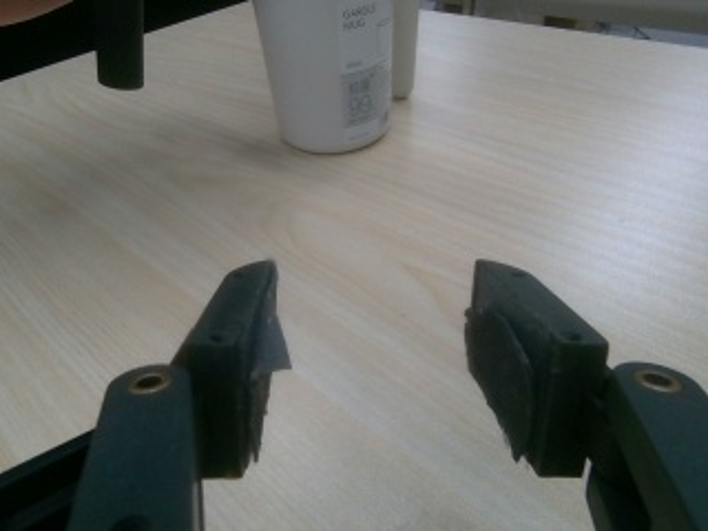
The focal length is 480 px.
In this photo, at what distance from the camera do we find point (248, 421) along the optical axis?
2.93 inches

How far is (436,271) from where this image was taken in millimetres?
205

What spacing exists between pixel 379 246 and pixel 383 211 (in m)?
0.027

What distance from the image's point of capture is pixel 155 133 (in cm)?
32.0

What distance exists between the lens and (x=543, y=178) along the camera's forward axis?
0.251 meters

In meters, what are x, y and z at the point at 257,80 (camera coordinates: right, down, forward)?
(-0.077, -0.147, 0.378)

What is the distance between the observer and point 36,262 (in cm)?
22.5

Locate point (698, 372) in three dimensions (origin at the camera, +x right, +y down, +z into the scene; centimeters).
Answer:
(11.1, 3.5, 16.0)

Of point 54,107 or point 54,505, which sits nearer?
point 54,505

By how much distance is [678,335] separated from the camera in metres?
0.173

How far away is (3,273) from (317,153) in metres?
0.173

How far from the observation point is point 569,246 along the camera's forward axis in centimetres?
21.2

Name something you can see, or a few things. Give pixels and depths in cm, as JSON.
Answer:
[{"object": "cup", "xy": [328, 76], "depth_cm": 24.6}]

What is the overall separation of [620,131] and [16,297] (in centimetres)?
32.6

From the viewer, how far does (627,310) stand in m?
0.182

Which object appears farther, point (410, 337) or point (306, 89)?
point (306, 89)

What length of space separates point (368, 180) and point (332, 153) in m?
0.034

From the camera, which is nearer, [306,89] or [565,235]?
[565,235]
